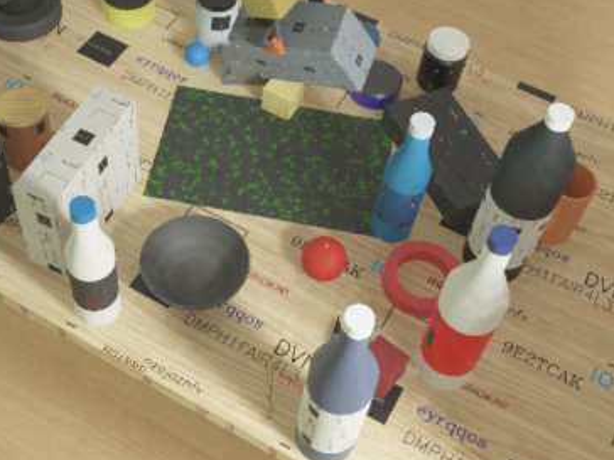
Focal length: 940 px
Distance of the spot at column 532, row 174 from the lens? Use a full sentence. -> The range from the camera to the spot at column 532, row 174 is 1.14 metres.
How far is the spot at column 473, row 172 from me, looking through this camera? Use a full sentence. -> The distance between the lens and the spot at column 473, row 172 is 1.39 metres.
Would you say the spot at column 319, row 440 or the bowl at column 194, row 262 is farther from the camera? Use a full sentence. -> Between the spot at column 319, row 440 and the bowl at column 194, row 262, the object deeper in the scene is the bowl at column 194, row 262.
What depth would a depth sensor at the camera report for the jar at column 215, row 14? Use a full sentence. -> The jar at column 215, row 14 lies at roughly 1.46 metres from the camera.
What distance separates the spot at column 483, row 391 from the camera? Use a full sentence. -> The range from the camera to the spot at column 483, row 391 is 1.24 metres.
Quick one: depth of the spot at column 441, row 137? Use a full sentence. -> The depth at the spot at column 441, row 137 is 1.42 metres.
